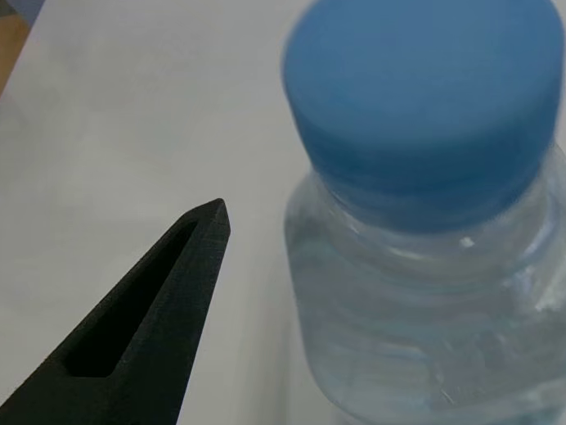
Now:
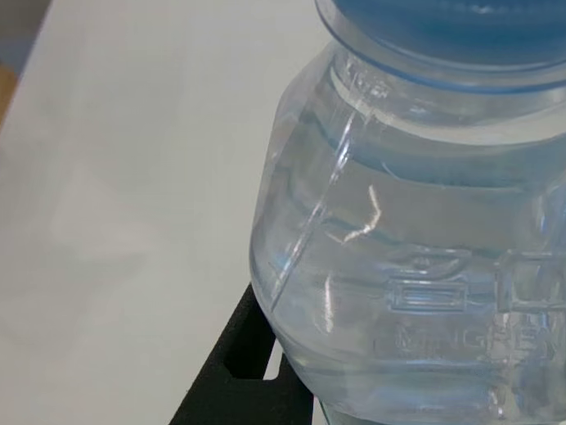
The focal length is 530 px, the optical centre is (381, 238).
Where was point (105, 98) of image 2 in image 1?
[122, 52]
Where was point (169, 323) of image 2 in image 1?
hidden
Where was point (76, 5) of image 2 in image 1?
out of view
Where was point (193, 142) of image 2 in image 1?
[214, 105]
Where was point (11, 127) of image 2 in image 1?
[20, 76]
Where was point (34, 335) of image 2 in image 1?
[34, 299]
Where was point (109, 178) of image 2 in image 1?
[122, 137]
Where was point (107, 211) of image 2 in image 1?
[119, 172]
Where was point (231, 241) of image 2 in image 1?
[250, 213]
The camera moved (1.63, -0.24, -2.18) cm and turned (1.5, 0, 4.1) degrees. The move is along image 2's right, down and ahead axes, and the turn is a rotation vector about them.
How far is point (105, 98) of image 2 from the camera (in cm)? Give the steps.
Same point in image 1: (122, 52)
Lens distortion: small
Without the rotation = (122, 52) rotated by (-1.5, 0, -4.1) degrees = (112, 86)
Shift in y = 86 - 98 = -12 px
Pixels from centre = 86 - 238 = -152 px
Depth = (focal length · move down - pixels from centre · move ahead) / shift = (530 · (-0.24) - (-152) · (-2.18)) / (-12) = (-127.2 - 331.36) / (-12) = -458.56 / (-12) = 38.2 cm
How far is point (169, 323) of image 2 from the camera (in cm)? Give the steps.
Same point in image 1: hidden, so can't triangulate
Estimated depth ≈ 28.2 cm
